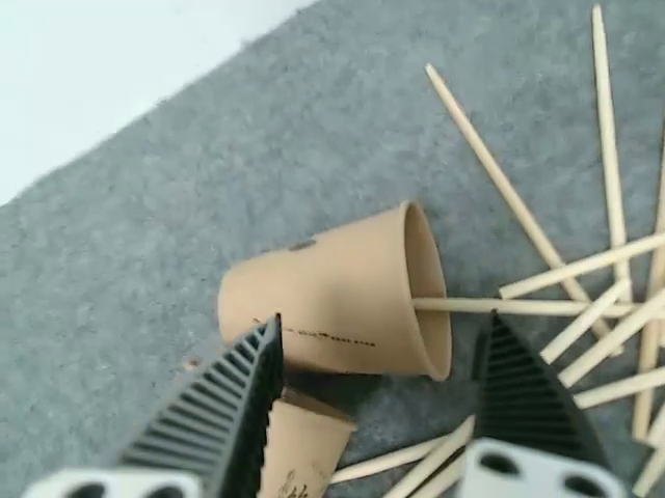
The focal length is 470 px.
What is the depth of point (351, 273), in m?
0.170
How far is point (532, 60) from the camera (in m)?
0.265
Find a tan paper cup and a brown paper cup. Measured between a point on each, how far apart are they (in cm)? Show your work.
Tan paper cup: pixel (343, 287), depth ≈ 17.0 cm
Brown paper cup: pixel (308, 431), depth ≈ 15.3 cm
Offset in the image plane ≈ 4.7 cm
Depth offset = 17.0 - 15.3 = 1.7 cm
Distance = √(offset in the image plane² + depth offset²) = √(4.7² + 1.7²) = 5.0 cm
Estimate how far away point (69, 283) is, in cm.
29.5
